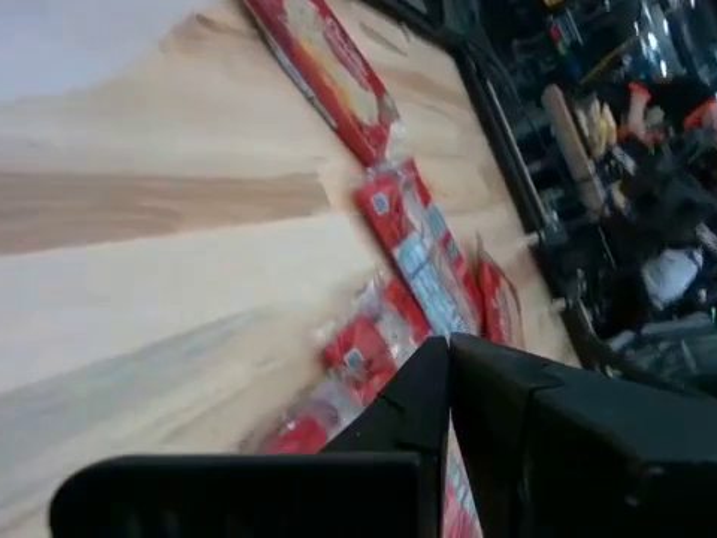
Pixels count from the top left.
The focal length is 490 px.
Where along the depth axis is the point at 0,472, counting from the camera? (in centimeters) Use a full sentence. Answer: Along the camera's viewing axis, the point at 0,472 is 14.3 cm out.
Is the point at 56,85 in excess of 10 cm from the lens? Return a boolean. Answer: true
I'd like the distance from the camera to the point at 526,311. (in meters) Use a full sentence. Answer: From the lens, the point at 526,311 is about 0.628 m away.
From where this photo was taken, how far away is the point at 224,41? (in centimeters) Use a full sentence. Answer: The distance from the camera to the point at 224,41 is 32.2 cm.
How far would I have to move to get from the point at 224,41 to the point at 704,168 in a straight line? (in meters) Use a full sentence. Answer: Measured in 3D, the distance from the point at 224,41 to the point at 704,168 is 0.552 m.
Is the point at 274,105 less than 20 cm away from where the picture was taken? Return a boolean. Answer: false
